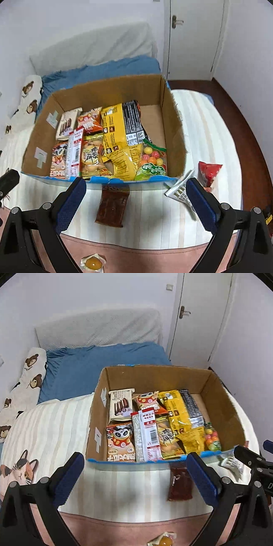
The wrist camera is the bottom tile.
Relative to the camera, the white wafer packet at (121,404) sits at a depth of 358 millimetres.
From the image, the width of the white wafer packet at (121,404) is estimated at 66 millimetres.
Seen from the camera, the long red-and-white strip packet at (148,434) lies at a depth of 290 millimetres.
